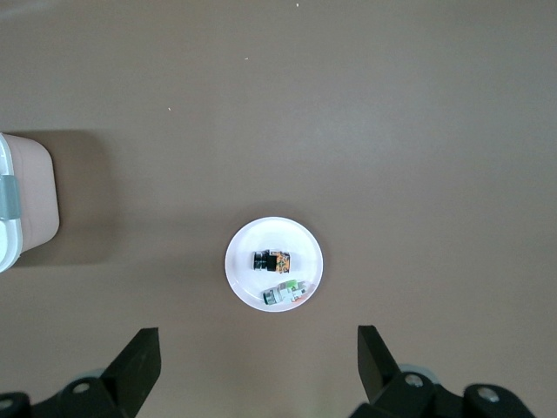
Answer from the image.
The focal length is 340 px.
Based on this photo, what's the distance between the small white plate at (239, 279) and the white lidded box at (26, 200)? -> 14.9 inches.
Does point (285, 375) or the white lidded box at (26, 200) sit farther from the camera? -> Point (285, 375).
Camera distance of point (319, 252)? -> 25.1 inches.
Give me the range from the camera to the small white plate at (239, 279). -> 25.7 inches.
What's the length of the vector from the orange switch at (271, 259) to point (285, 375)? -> 9.9 inches.
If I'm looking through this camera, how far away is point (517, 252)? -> 25.1 inches.
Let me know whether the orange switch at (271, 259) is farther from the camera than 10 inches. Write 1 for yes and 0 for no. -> 1
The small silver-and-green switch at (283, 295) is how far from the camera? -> 24.9 inches.
